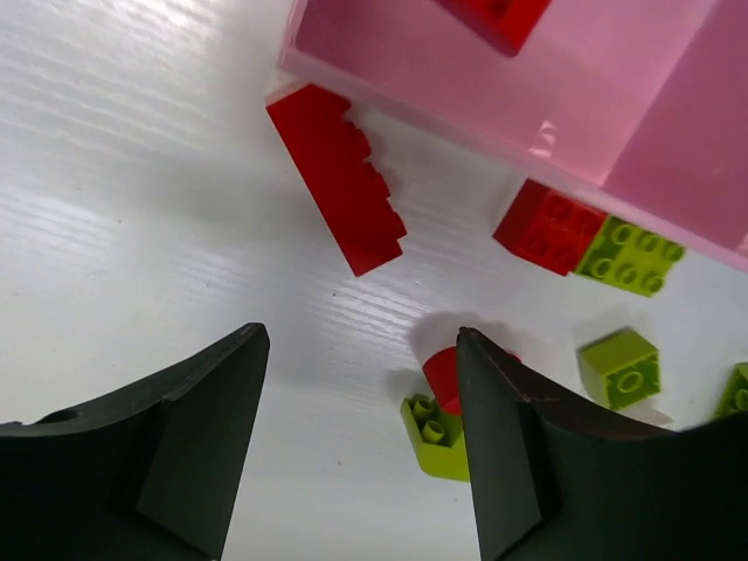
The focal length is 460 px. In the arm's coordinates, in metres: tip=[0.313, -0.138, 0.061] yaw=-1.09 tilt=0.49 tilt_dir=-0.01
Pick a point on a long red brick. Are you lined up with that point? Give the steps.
Long red brick: pixel (339, 175)
Going straight down, the gripper lands at: (331, 272)
Error right in the image ≈ -0.001 m
Error up in the image ≈ 0.048 m
Image right, in the arm's axes = (cos(yaw), sin(yaw)) = (cos(-1.09), sin(-1.09)) = (0.462, -0.887)
Image up, in the arm's axes = (-sin(yaw), cos(yaw)) = (0.887, 0.462)
Move = error right · image right + error up · image up = -0.001 · (0.462, -0.887) + 0.048 · (0.887, 0.462) = (0.042, 0.023) m
New position = tip + move = (0.313, -0.138) + (0.042, 0.023) = (0.355, -0.115) m
Length of the move = √(0.042² + 0.023²) = 0.048 m
Lined up (within 0.02 m)? 0.048 ≥ 0.02, so no
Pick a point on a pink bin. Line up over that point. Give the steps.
Pink bin: pixel (503, 99)
Going straight down, the gripper lands at: (331, 272)
Error right in the image ≈ 0.066 m
Error up in the image ≈ 0.068 m
Image right, in the arm's axes = (cos(yaw), sin(yaw)) = (cos(-1.09), sin(-1.09)) = (0.462, -0.887)
Image up, in the arm's axes = (-sin(yaw), cos(yaw)) = (0.887, 0.462)
Move = error right · image right + error up · image up = 0.066 · (0.462, -0.887) + 0.068 · (0.887, 0.462) = (0.091, -0.027) m
New position = tip + move = (0.313, -0.138) + (0.091, -0.027) = (0.404, -0.165) m
Length of the move = √(0.091² + (-0.027)²) = 0.095 m
Already lined up (within 0.02 m)? 0.095 ≥ 0.02, so no
